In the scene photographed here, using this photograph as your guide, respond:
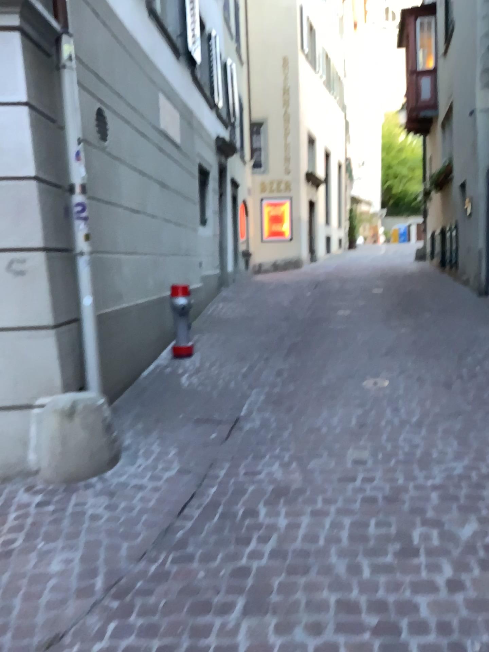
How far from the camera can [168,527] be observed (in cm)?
262

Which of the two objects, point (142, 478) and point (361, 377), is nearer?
point (142, 478)

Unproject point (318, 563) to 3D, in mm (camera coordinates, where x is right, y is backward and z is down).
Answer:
(304, -2213, 989)

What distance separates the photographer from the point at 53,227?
3342mm

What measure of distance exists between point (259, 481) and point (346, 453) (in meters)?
0.59

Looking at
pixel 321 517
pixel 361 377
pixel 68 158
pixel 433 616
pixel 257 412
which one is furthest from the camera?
pixel 361 377

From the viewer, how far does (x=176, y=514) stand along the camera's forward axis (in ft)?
8.91

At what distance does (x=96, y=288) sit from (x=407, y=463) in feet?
7.76

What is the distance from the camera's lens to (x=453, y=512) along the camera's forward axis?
2.39 meters

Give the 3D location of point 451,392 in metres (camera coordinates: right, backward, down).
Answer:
(1.52, -4.00, 0.54)

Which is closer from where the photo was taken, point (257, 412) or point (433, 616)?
point (433, 616)

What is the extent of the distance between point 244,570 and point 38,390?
178 cm

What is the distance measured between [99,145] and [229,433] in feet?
7.96

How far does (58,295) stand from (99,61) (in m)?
2.15

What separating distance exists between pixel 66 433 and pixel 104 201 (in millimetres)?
1989

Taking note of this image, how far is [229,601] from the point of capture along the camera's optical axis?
2025 millimetres

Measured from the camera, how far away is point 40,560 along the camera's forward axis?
2414mm

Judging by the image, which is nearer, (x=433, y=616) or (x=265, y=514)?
(x=433, y=616)

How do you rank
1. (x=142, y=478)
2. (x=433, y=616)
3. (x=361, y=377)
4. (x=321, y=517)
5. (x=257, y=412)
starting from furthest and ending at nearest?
(x=361, y=377), (x=257, y=412), (x=142, y=478), (x=321, y=517), (x=433, y=616)

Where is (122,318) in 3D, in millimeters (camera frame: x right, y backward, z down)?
(-1011, -4555, -4)

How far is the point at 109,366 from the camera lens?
4.28 metres

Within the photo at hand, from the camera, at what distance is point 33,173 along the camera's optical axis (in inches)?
129

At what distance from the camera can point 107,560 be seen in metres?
2.39
